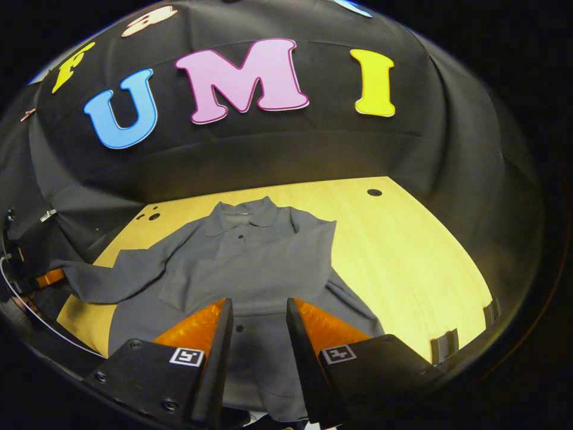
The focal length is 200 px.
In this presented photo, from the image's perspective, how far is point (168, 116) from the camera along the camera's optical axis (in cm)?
46.0

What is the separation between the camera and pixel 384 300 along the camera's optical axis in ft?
0.930

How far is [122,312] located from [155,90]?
719 mm

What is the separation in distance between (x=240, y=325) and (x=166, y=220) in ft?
1.858

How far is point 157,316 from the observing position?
263mm

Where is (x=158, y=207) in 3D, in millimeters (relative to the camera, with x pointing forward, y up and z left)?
(746, 44, 587)

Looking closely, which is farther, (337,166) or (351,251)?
(337,166)

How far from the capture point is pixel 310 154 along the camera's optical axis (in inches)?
26.03

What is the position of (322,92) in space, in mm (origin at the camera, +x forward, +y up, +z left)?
(479, 430, -132)

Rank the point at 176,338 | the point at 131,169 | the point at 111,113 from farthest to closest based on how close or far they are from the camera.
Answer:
the point at 131,169, the point at 111,113, the point at 176,338

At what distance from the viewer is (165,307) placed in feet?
0.927

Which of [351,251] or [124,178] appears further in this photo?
[124,178]

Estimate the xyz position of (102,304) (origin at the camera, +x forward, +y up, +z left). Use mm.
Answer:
(262, -265, 453)

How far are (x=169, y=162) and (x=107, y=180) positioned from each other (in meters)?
0.372

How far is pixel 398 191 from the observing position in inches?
25.27

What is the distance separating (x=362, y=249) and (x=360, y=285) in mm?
113

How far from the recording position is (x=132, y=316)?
24.6 centimetres

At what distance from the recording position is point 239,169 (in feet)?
2.233

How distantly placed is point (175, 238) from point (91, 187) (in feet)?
2.104

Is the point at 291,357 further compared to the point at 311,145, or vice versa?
the point at 311,145

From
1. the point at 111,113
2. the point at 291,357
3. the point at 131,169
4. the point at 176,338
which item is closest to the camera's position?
the point at 176,338

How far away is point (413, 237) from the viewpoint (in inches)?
16.49

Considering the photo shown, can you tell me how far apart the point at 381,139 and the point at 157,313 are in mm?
899
